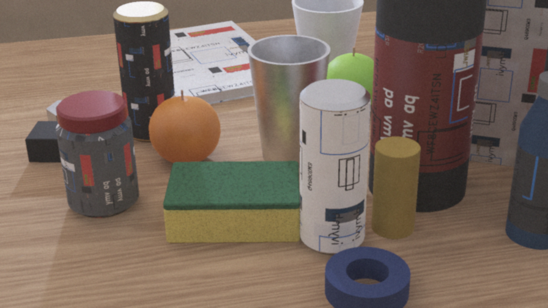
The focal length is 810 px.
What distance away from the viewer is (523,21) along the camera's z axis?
70.8 centimetres

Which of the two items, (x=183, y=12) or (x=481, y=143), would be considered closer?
(x=481, y=143)

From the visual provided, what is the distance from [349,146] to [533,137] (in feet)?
0.46

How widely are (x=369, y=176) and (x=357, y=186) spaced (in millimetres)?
114

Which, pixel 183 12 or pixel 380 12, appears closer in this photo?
pixel 380 12

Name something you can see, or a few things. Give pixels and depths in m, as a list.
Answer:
- cylinder (395, 187): 0.647 m
- cup (329, 23): 0.938 m
- can (333, 164): 0.609 m

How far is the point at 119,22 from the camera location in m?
0.77

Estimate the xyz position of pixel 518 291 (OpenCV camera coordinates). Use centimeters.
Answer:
(18.3, 10.3, 60.9)

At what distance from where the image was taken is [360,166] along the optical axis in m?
0.62

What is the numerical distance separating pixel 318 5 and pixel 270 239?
427 millimetres

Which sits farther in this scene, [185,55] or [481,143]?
[185,55]

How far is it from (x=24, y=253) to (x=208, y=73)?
0.36 metres

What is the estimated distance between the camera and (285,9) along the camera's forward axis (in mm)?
1312

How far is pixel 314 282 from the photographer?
2.041 ft

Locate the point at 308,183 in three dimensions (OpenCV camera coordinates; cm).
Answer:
(2.7, 2.2, 62.8)

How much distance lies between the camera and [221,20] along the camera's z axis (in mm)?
1298

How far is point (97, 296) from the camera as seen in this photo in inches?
24.07

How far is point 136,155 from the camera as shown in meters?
0.81
